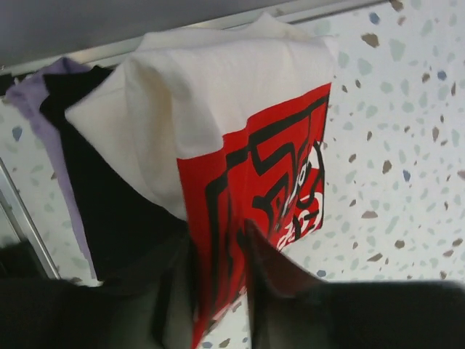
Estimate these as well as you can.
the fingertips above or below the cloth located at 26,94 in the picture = Below.
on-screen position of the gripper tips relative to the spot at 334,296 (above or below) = Above.
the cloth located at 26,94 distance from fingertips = 26.0 centimetres.
